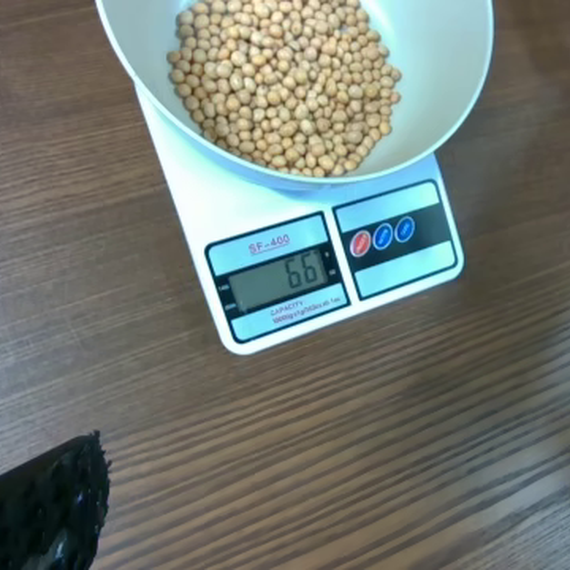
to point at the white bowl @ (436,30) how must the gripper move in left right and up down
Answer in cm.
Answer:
right: 4.1, up: 7.4
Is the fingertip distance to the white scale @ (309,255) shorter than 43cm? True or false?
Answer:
True
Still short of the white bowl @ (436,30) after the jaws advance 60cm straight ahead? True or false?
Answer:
False
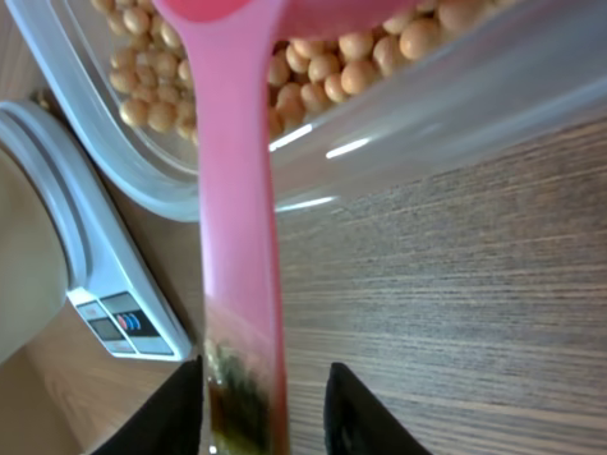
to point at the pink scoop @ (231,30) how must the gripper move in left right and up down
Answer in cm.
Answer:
left: 0.4, up: 7.2
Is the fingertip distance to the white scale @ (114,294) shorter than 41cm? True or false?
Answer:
True
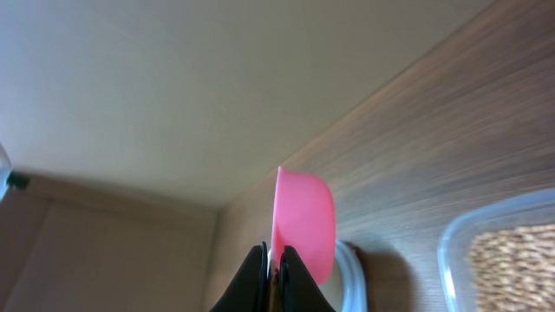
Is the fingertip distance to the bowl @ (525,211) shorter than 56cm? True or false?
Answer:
True
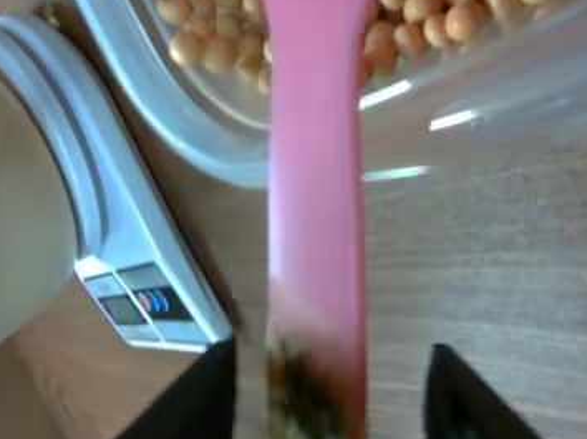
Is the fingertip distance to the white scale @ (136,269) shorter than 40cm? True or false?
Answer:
True
